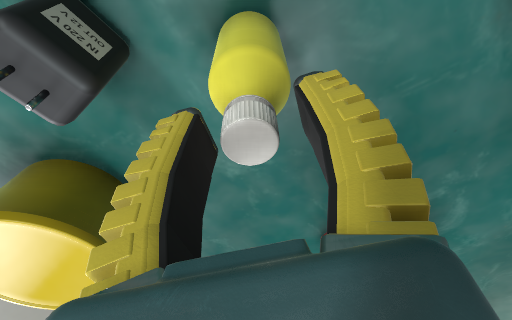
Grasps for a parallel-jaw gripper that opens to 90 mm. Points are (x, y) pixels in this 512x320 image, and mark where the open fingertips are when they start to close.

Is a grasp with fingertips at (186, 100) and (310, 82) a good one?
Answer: Yes

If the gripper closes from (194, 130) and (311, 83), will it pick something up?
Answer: Yes

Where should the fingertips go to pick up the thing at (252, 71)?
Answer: [[201, 97], [298, 98]]

